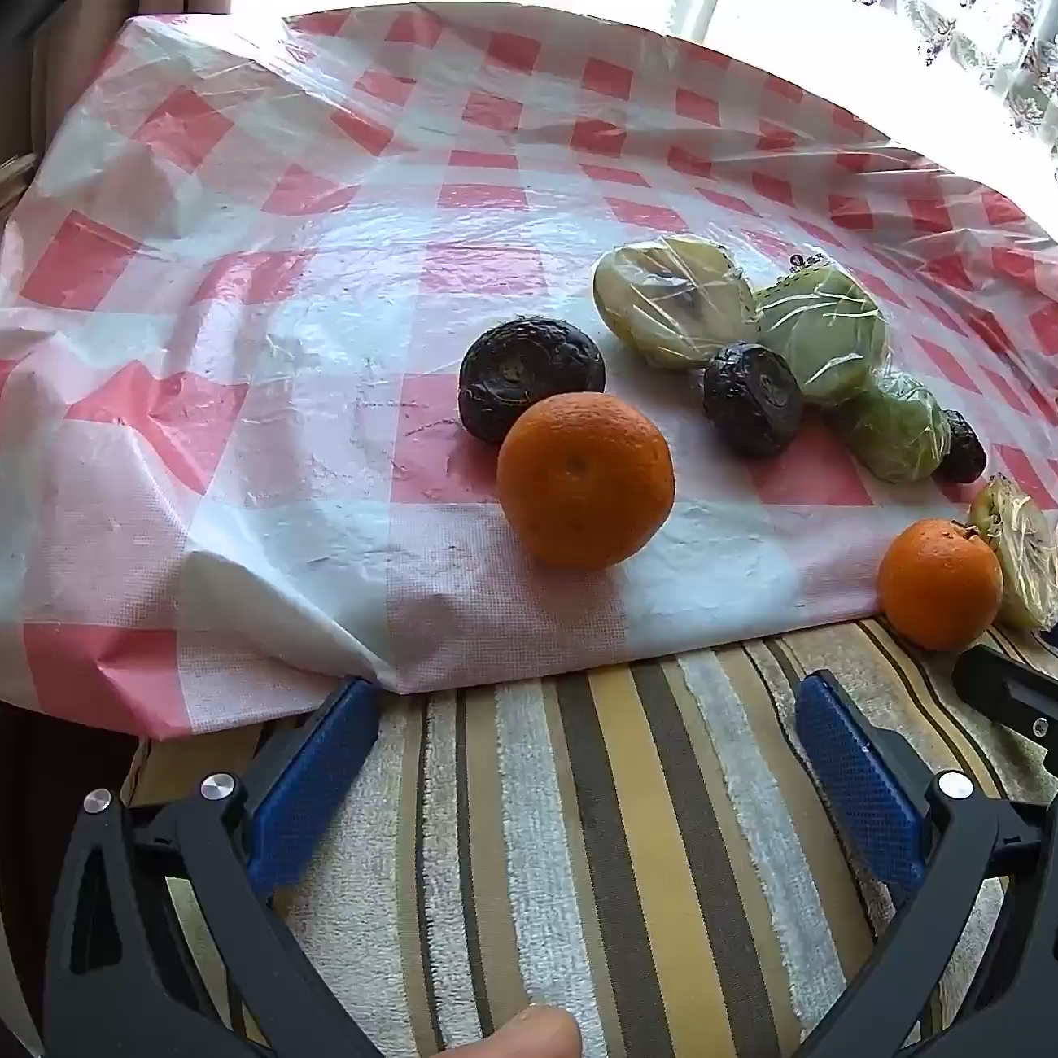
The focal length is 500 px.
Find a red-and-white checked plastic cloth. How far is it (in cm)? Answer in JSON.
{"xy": [212, 475], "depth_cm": 11.3}
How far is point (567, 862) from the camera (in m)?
0.083
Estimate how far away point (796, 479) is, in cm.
16.8
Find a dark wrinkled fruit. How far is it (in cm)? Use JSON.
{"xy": [524, 361], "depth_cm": 13.2}
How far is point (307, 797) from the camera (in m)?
0.070
